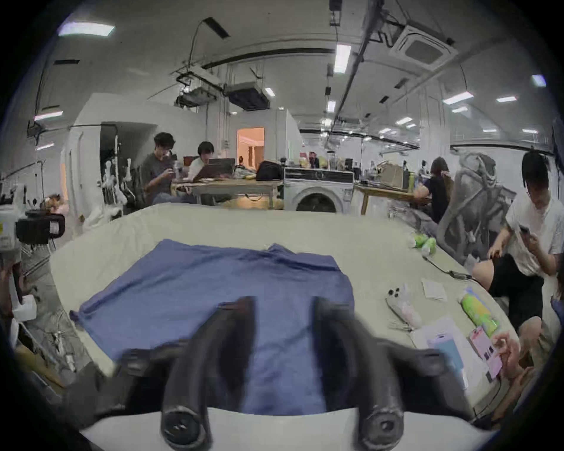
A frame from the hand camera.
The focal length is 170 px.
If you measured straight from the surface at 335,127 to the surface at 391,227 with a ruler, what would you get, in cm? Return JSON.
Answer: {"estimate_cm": 797.9}
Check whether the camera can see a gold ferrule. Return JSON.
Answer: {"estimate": false}
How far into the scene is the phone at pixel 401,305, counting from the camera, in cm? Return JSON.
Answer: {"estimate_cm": 28.5}
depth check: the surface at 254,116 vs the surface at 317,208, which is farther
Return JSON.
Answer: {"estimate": "surface at 254,116"}
